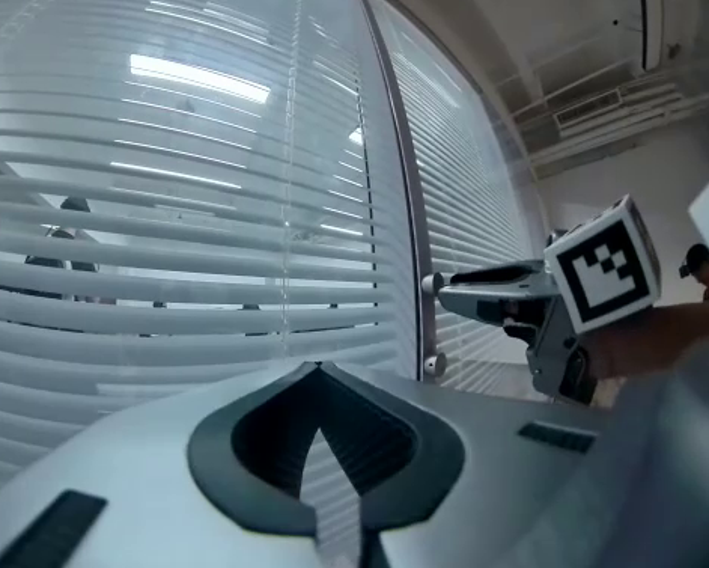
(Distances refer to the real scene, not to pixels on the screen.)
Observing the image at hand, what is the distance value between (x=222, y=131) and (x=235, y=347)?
0.598 feet

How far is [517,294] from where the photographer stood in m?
0.182

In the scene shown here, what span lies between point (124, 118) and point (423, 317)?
357mm

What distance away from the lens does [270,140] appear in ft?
0.590

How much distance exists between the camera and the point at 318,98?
222mm

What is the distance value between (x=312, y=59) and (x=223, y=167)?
231 millimetres

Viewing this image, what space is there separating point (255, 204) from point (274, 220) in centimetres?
2.2

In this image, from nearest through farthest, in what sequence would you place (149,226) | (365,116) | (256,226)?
(149,226), (256,226), (365,116)

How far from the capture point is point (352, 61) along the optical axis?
0.902 ft

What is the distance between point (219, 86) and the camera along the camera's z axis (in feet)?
0.475

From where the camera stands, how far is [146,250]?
4.45 inches

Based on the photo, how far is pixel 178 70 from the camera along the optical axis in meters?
0.117

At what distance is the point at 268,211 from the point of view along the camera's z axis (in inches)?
6.95

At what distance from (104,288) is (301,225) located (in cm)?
16.2

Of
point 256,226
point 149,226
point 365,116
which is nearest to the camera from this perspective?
point 149,226

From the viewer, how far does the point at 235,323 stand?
0.152 meters

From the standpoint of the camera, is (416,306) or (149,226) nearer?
(149,226)

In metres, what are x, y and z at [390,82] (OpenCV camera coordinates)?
(0.077, -0.349, 0.313)

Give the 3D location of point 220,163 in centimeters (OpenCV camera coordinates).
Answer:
(-10.7, -9.8, 14.8)

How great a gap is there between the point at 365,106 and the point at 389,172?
0.112m

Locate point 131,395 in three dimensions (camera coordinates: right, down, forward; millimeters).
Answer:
(-140, 79, 100)

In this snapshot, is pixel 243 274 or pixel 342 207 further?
pixel 342 207
